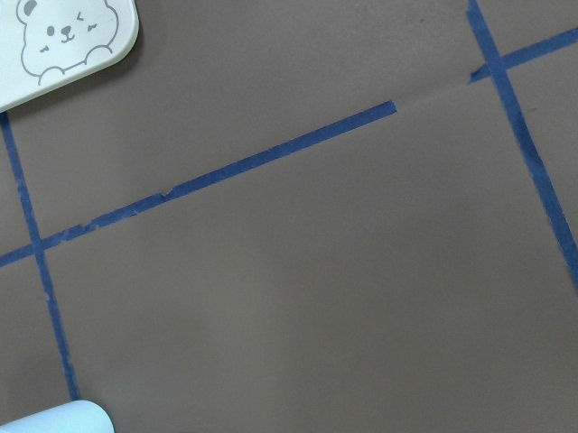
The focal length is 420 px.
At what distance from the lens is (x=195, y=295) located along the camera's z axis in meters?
0.33

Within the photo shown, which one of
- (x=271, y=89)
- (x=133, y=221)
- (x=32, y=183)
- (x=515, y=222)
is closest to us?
(x=515, y=222)

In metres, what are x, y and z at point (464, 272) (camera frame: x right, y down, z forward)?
(0.121, 0.040, 0.289)

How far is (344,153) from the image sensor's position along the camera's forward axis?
0.31 meters

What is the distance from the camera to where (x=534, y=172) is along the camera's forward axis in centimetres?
28.2

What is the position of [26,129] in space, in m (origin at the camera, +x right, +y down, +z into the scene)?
(-0.239, -0.078, 0.377)

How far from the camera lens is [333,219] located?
12.24 inches

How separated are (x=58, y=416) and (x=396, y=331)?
0.26 m

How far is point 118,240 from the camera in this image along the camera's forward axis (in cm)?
35.1

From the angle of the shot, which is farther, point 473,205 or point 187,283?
point 187,283

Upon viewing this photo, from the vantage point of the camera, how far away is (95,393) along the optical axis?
349 mm

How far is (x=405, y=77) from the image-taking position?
304 mm

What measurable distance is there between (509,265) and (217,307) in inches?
8.45

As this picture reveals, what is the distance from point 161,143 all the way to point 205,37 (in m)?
0.09

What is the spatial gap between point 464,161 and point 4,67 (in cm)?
40.8

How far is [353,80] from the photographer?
312 millimetres

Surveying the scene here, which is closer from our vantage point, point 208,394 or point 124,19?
point 208,394

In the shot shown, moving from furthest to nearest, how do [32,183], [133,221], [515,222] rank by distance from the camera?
[32,183], [133,221], [515,222]

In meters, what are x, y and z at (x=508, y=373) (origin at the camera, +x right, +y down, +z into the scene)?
(0.147, 0.106, 0.280)

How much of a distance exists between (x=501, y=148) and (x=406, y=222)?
81 mm

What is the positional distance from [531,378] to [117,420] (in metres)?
0.32

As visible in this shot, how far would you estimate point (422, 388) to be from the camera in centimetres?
29.2

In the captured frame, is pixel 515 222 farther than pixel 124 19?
No
